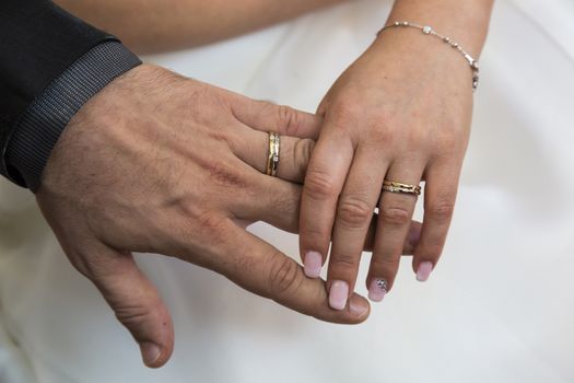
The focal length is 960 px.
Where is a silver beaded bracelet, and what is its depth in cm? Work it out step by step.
Location: (444, 39)
Edge pixels: (396, 21), (478, 68)
Size in the image = √((478 − 396)² + (68 − 21)²) = 95 px
Actual size ≈ 5.4 cm
Depth = focal length × actual size / size in the image = 960 × 5.4 / 95 = 54.6 cm
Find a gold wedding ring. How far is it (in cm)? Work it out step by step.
Location: (273, 154)
Edge pixels: (271, 175), (274, 132)
Size in the image = √((274 − 271)² + (175 − 132)²) = 43 px
Actual size ≈ 2.2 cm
Depth = focal length × actual size / size in the image = 960 × 2.2 / 43 = 49.1 cm
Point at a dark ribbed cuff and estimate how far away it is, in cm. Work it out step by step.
Location: (61, 109)
Edge pixels: (8, 174), (118, 43)
Size in the image = √((118 − 8)² + (174 − 43)²) = 171 px
Actual size ≈ 8.5 cm
Depth = focal length × actual size / size in the image = 960 × 8.5 / 171 = 47.7 cm
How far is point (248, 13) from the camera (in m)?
0.60
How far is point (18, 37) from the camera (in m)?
0.48
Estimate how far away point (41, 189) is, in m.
0.49
